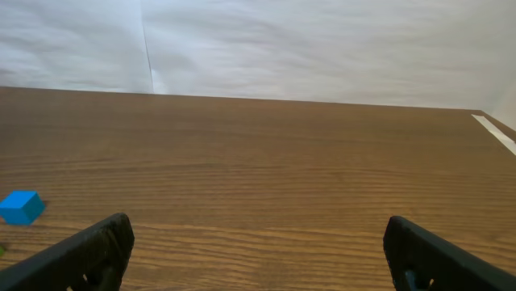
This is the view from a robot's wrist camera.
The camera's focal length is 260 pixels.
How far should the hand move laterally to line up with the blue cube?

left 26.3 cm

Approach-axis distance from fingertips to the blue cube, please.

14.5 cm

